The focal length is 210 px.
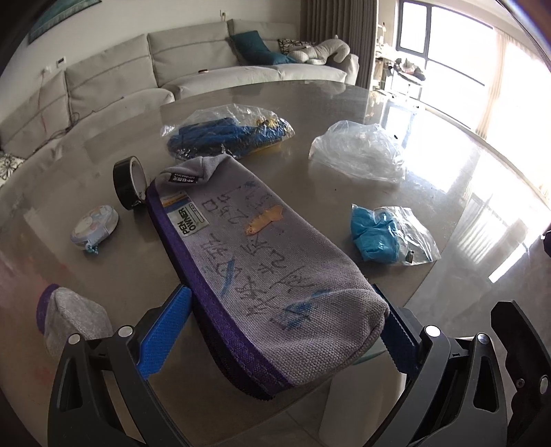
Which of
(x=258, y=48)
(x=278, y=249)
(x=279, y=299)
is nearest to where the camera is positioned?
(x=279, y=299)

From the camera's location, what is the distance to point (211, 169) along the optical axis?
0.167 m

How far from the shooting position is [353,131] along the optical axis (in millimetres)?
170

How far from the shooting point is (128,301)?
4.39 inches

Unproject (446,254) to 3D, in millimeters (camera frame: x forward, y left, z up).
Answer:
(137, -144, -20)

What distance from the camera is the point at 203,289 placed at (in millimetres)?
110

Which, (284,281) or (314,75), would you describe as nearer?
(284,281)

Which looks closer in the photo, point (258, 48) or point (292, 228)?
point (292, 228)

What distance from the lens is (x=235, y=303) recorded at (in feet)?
0.339

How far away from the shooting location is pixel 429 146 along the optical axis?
0.291 meters

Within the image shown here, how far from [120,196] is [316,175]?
7.19 inches

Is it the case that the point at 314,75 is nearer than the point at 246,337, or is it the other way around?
the point at 246,337

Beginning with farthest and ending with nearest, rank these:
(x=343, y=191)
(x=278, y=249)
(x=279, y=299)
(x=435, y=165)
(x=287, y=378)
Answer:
(x=435, y=165) → (x=343, y=191) → (x=278, y=249) → (x=279, y=299) → (x=287, y=378)

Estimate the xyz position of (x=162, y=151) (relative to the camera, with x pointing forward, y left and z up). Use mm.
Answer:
(249, 158, 110)

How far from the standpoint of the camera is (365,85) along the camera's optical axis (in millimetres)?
1657

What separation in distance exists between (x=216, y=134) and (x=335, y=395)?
0.757 feet

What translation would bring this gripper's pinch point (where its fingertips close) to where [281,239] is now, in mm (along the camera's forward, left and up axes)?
(4, -3, 29)

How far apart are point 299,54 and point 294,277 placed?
1956 millimetres

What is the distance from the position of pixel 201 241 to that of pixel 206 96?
0.519 metres

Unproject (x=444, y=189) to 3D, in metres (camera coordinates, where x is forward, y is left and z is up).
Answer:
(0.201, -0.211, 0.052)

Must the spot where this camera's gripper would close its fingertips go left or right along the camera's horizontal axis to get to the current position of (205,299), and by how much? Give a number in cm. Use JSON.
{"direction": "left", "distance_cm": 3.8}

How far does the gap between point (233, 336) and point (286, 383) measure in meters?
0.034

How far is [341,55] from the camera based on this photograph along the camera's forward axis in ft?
4.516

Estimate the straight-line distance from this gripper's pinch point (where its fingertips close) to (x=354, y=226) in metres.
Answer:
0.065

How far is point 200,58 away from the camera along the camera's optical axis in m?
1.200

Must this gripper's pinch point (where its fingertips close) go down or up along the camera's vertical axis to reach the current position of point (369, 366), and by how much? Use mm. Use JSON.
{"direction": "down", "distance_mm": 39}

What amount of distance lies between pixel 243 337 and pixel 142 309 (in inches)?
2.95
